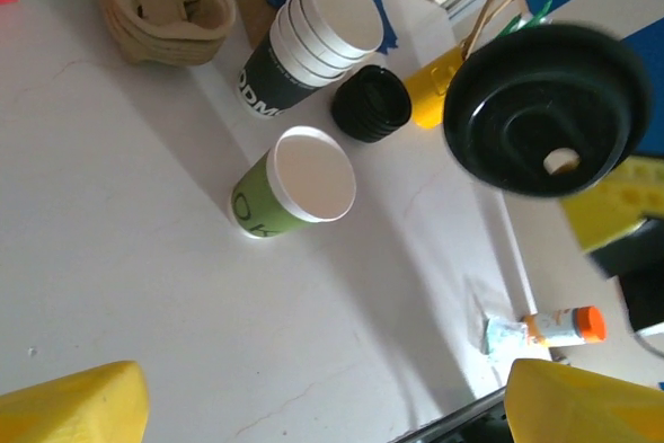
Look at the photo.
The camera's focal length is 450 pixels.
How much left-right adjustment before the fingers are lined up with the takeout coffee cup @ <290, 185>? [m] Round it. Count right as positive.
-0.03
remaining gripper advance to the takeout coffee cup @ <290, 185>? [m] Round it.
0.27
